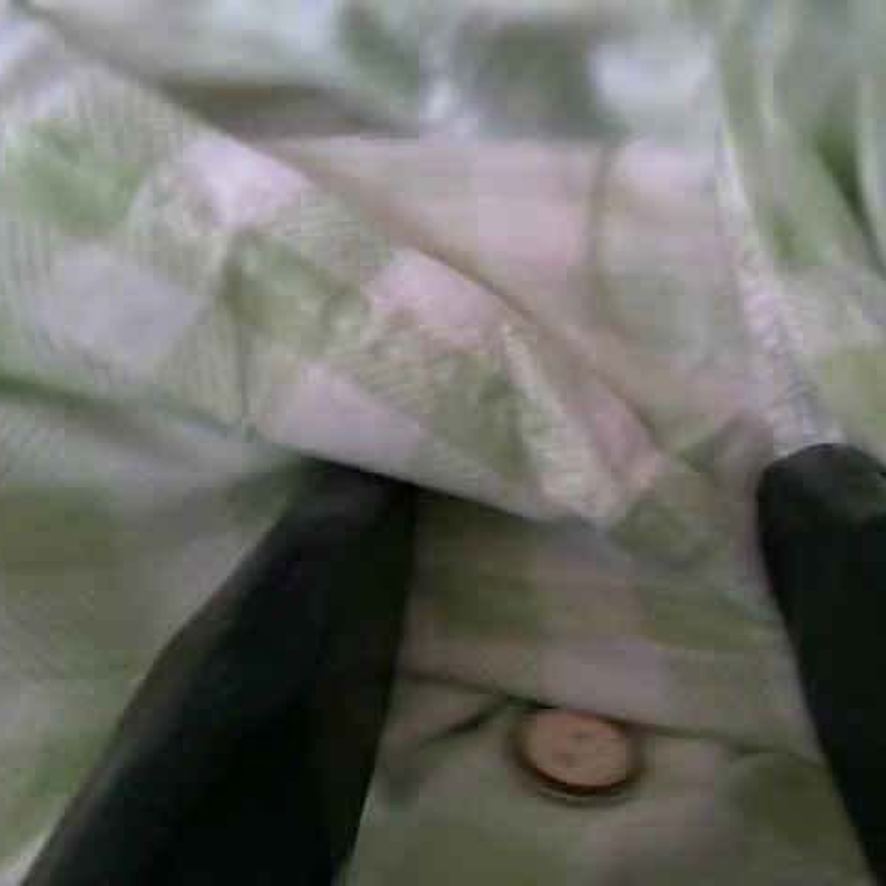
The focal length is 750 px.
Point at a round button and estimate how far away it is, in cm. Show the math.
Pixel: (576, 750)
Endpoints: (512, 753), (641, 753)
Apparent size = 641 - 512 = 129 px
Real size ~ 1.5 cm
Distance from the camera = focal length * real size / apparent size = 750 * 1.5 / 129 = 8.7 cm
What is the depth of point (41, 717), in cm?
7.2
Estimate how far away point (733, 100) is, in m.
0.102
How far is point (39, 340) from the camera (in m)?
0.075
